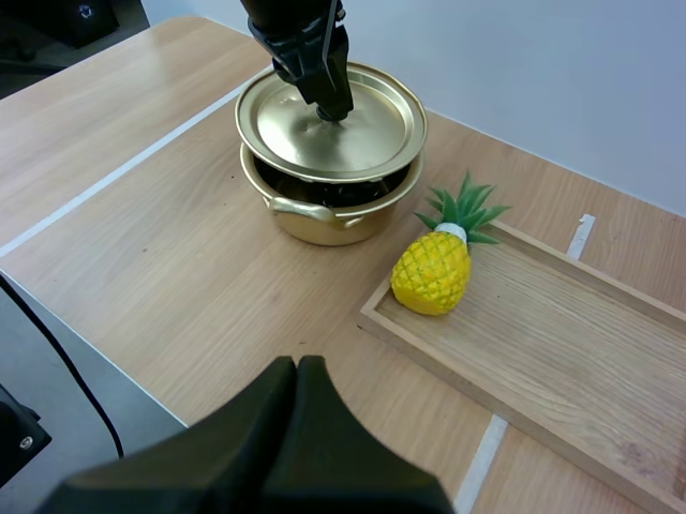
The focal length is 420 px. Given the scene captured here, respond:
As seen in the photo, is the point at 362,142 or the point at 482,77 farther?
the point at 482,77

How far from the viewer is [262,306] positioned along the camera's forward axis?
0.363 meters

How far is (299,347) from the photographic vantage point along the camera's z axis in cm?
34.2

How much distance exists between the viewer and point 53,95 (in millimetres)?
529

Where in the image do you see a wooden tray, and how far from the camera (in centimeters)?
[556, 353], 33.7 centimeters

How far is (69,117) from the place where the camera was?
50.5 cm

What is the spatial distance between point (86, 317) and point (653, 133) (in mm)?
555

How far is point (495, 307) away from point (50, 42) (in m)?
2.514

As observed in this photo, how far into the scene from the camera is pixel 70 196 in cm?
42.9

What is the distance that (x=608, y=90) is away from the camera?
0.402 metres

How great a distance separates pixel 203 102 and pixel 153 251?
238mm

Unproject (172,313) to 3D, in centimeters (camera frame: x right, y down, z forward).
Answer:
(-14.9, 4.5, 35.5)

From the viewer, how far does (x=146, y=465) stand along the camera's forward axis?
0.174 feet

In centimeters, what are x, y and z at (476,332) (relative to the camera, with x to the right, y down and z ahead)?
(10.9, 6.0, 34.6)

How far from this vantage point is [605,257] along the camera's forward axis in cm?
40.7

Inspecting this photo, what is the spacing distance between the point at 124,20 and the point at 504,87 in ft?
7.742

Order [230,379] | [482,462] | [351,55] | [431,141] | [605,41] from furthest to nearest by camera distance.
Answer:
[351,55] > [431,141] > [605,41] > [230,379] > [482,462]

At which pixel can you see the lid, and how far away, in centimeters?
[322,126], 36.1 centimeters

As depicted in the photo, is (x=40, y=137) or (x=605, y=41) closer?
(x=605, y=41)

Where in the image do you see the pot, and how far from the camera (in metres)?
(322, 220), 0.314 metres
